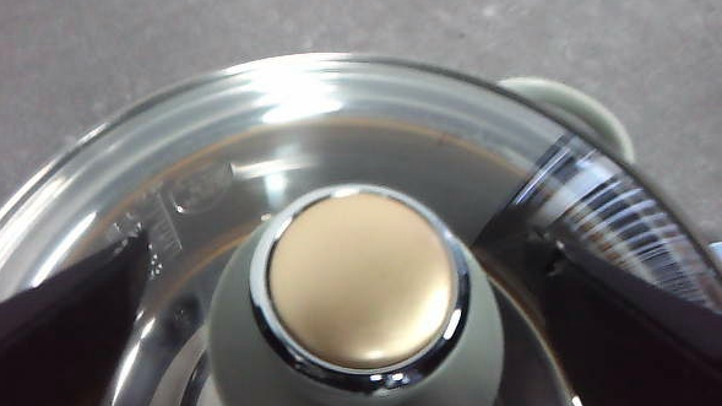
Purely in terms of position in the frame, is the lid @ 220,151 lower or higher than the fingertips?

higher

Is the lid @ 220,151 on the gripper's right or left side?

left

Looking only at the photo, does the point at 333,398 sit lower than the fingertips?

yes

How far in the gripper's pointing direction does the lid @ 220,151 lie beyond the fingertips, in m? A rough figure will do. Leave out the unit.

0.08

